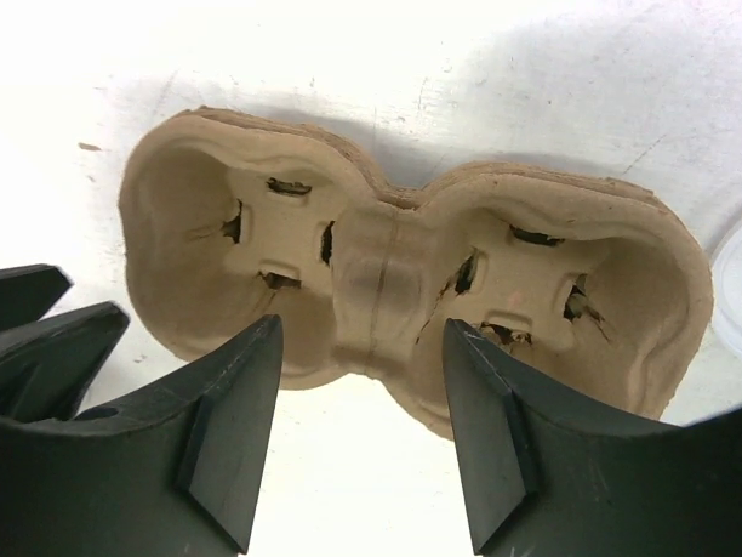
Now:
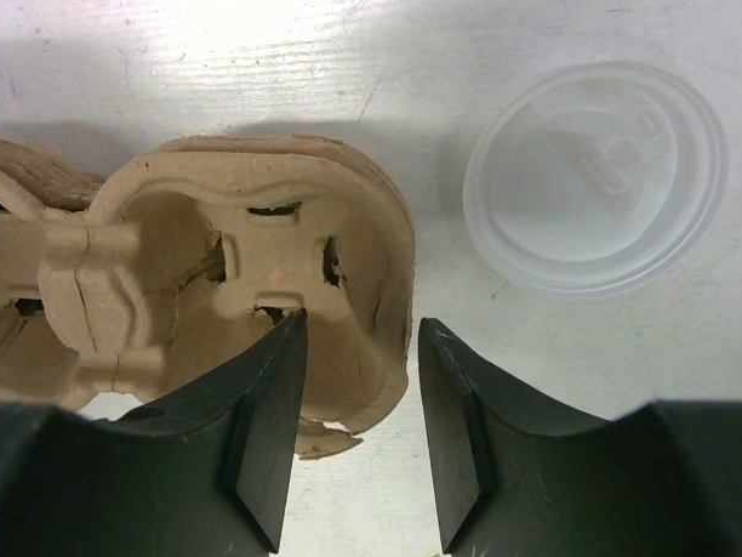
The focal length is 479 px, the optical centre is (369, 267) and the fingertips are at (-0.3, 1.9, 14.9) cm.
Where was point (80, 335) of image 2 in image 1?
[362, 318]
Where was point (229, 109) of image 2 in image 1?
[507, 137]
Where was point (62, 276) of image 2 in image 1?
[370, 263]
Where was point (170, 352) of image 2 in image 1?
[415, 349]
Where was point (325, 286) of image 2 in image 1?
[557, 318]
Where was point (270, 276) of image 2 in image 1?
[509, 297]
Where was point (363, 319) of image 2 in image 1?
[626, 357]
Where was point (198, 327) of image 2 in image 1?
[434, 330]
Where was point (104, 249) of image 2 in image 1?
[405, 245]
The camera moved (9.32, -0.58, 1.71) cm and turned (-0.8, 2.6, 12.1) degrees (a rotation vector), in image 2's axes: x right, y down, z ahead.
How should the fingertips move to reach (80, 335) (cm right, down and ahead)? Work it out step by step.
In image 1: (362, 318)
Lens distortion: small
With the camera's turn undone = (362, 318) rotated by (0.8, -2.6, -12.1) degrees = (351, 314)
Parallax in x = 351 − 80 = 271 px
Pixels from centre = 351 − 369 = -18 px
Depth = (focal length × move right − pixels from centre × move ahead) / parallax = (479 × 9.32 − (-18) × 1.71) / 271 = (4464.28 − (-30.78)) / 271 = 4495.06 / 271 = 16.6 cm
Right of the camera = (x − centre x) × depth / focal length = (80 − 369) × 16.6 / 479 = -10.0 cm
Down from the camera = (y − centre y) × depth / focal length = (335 − 267) × 16.6 / 479 = 2.4 cm
From the fingertips = (right, down, depth) − fingertips = (-10.0, 2.4, 16.6) − (-0.3, 1.9, 14.9) = (-9.7, 0.5, 1.7) cm
Is that point where the fingertips would close? no
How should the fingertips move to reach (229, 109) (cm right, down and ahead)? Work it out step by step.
In image 1: (507, 137)
Lens distortion: small
With the camera's turn undone = (507, 137) rotated by (0.8, -2.6, -12.1) degrees = (454, 108)
Parallax in x = 454 − 229 = 225 px
Pixels from centre = 454 − 369 = 85 px
Depth = (focal length × move right − pixels from centre × move ahead) / parallax = (479 × 9.32 − 85 × 1.71) / 225 = (4464.28 − 145.35) / 225 = 4318.93 / 225 = 19.2 cm
Right of the camera = (x − centre x) × depth / focal length = (229 − 369) × 19.2 / 479 = -5.6 cm
Down from the camera = (y − centre y) × depth / focal length = (109 − 267) × 19.2 / 479 = -6.3 cm
From the fingertips = (right, down, depth) − fingertips = (-5.6, -6.3, 19.2) − (-0.3, 1.9, 14.9) = (-5.3, -8.2, 4.3) cm
Is that point where the fingertips would close? no
